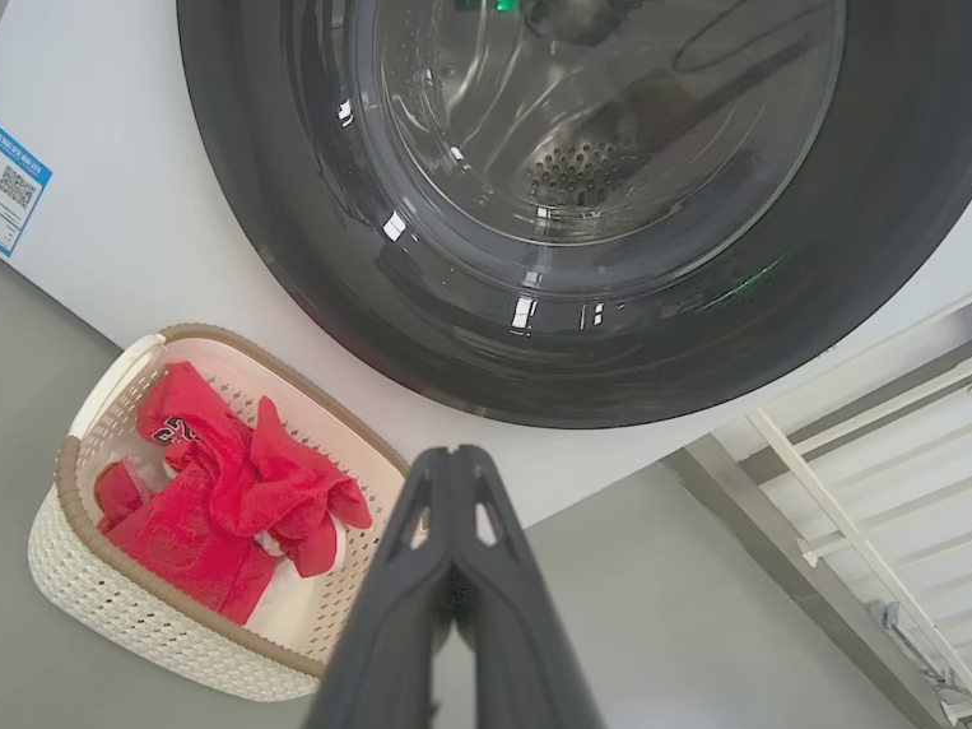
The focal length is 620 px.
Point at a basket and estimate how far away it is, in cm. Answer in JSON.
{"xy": [261, 659], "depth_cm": 39.9}
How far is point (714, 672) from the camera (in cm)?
112.0
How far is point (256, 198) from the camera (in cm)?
42.8
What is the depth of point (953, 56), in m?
0.320
